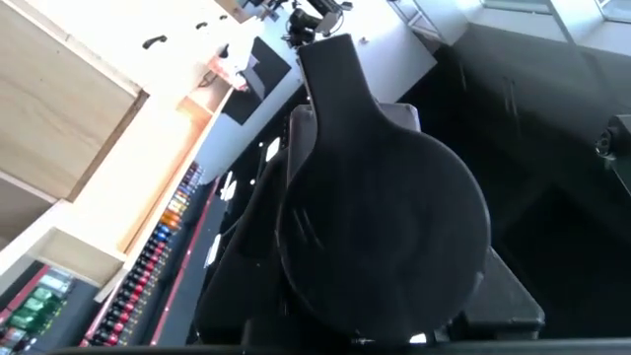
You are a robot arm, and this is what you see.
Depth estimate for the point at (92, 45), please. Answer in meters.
approximately 0.527 m
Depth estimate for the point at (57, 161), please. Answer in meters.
approximately 0.610 m
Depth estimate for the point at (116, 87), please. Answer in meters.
approximately 0.557 m
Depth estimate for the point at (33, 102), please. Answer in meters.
approximately 0.557 m
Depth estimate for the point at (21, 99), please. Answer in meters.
approximately 0.553 m
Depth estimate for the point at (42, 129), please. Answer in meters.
approximately 0.580 m
